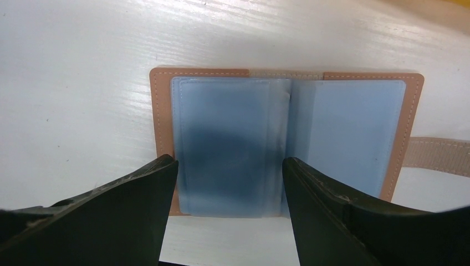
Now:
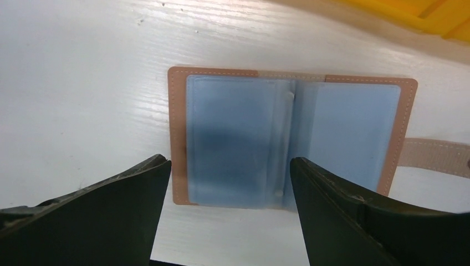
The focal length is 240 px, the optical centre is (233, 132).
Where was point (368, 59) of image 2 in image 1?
[370, 53]
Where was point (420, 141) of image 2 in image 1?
[426, 140]
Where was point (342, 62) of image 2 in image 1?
[341, 58]
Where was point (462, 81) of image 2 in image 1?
out of view
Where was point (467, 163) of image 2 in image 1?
out of view
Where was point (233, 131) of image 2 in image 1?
[225, 136]
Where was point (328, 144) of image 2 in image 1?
[329, 147]
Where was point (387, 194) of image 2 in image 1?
[389, 197]
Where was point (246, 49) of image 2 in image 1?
[236, 45]
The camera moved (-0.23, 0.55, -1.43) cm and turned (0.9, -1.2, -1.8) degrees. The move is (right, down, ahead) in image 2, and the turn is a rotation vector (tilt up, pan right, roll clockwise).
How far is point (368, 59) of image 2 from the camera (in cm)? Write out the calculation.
Same point in image 1: (370, 53)
Lens distortion: small
Corrected for the turn = (370, 53) rotated by (-0.9, 1.2, 1.8) degrees = (378, 61)
Parallax in x = 378 - 368 = 10 px
Pixels from centre = 378 - 233 = 145 px
Depth = (focal length * move right - pixels from centre * move ahead) / parallax = (240 * (-0.23) - 145 * (-1.43)) / 10 = (-55.2 - (-207.35)) / 10 = 152.15 / 10 = 15.2 cm
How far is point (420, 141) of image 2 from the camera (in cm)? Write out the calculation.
Same point in image 1: (426, 140)
Lens distortion: small
Corrected for the turn = (426, 140) rotated by (-0.9, 1.2, 1.8) degrees = (434, 150)
Parallax in x = 434 - 420 = 14 px
Pixels from centre = 434 - 233 = 201 px
Depth = (focal length * move right - pixels from centre * move ahead) / parallax = (240 * (-0.23) - 201 * (-1.43)) / 14 = (-55.2 - (-287.43)) / 14 = 232.23 / 14 = 16.6 cm
